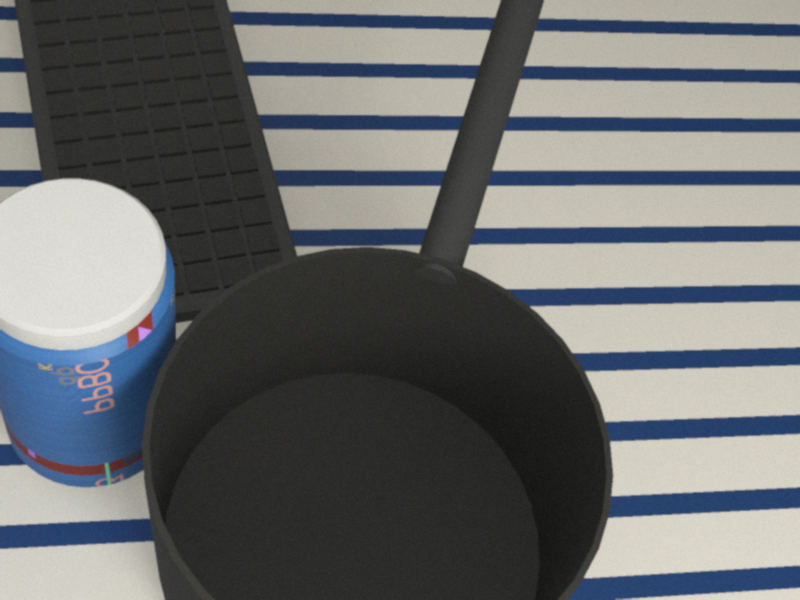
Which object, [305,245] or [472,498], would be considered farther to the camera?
[305,245]

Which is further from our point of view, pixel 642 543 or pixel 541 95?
pixel 541 95

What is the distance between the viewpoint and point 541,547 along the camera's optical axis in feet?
2.021

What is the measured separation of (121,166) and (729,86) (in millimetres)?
406

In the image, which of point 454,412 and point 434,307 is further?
point 454,412

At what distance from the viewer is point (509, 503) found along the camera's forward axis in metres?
0.633

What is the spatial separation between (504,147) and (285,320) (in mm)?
233

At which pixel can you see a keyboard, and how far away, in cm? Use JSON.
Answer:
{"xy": [160, 128], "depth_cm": 71.6}

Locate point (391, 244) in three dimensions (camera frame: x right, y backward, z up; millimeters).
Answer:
(-5, -715, 32)

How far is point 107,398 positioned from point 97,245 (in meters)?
0.069

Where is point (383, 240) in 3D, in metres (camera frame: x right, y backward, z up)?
(-0.010, -0.716, 0.035)

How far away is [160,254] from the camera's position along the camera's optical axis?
512 millimetres

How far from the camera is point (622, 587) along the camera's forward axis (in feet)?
2.037

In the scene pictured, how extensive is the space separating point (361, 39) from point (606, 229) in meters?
0.205

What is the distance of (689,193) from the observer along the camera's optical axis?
0.768 meters

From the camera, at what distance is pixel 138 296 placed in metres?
0.500

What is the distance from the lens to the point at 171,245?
673mm

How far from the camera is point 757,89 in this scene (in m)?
0.825
